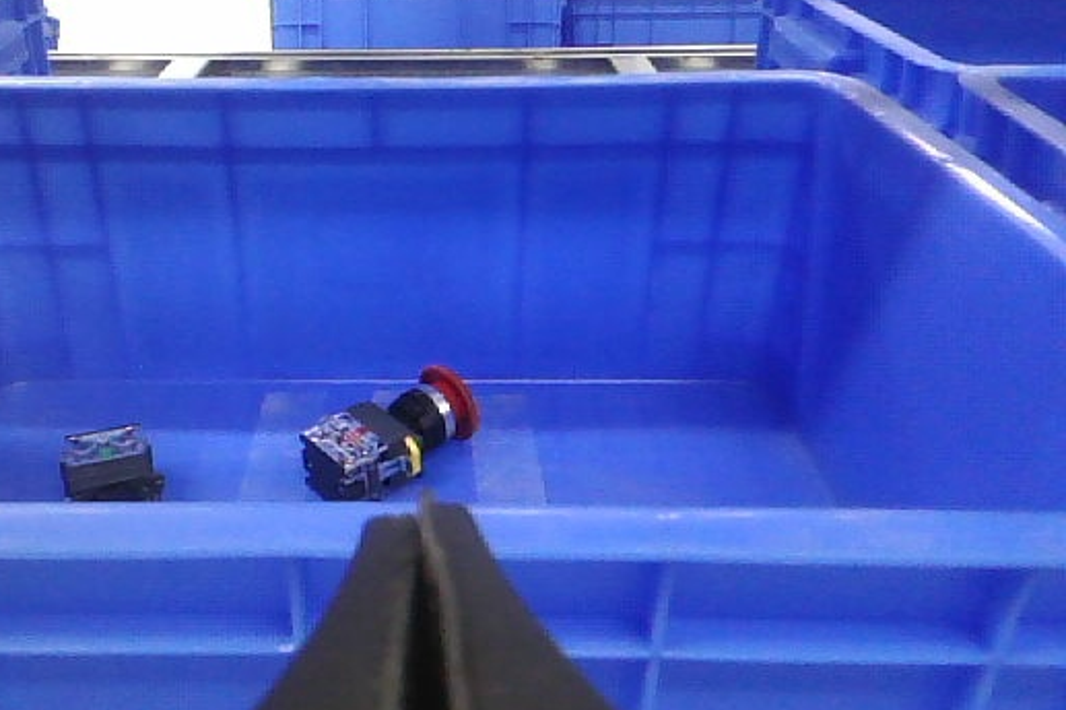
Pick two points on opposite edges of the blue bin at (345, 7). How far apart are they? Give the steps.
Actual size ≈ 42.9 cm
Edges: (271, 8), (562, 5)
Apparent size = sqrt((562 - 271)^2 + (8 - 5)^2) = 291 px
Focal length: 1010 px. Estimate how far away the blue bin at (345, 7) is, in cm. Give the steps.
Depth = focal length * actual size / apparent size = 1010 * 42.9 / 291 = 148.9 cm
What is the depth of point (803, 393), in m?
0.480
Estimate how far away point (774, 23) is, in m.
0.707
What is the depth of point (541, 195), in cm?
48.3
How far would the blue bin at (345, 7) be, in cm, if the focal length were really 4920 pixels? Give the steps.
Depth = focal length * actual size / apparent size = 4920 * 42.9 / 291 = 725.3 cm
